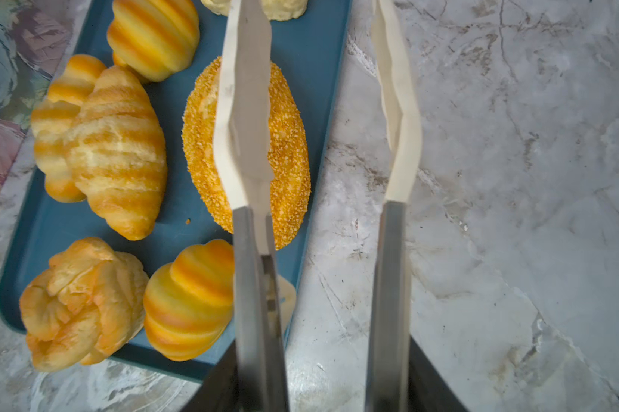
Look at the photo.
Operator: Length of the loaf near <115, 154> (longest side)? I need it in cm.
Robot: 12.0
